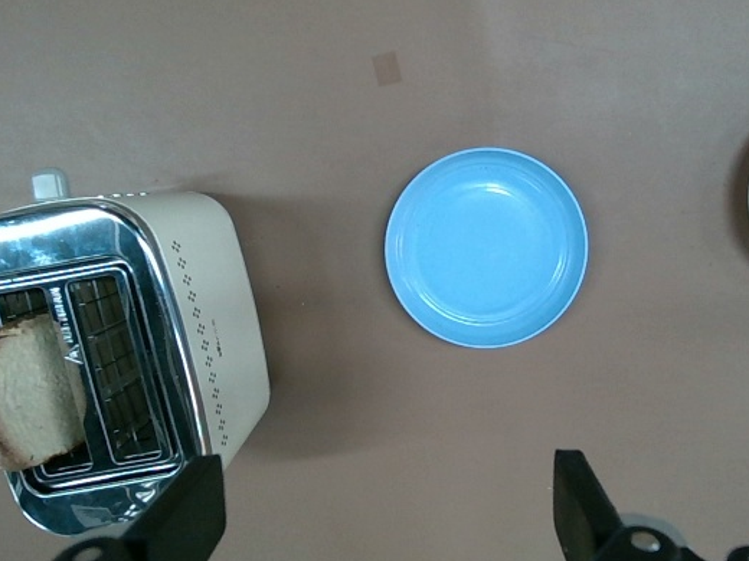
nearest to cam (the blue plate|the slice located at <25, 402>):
The slice.
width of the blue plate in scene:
198 mm.
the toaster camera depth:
388 mm.
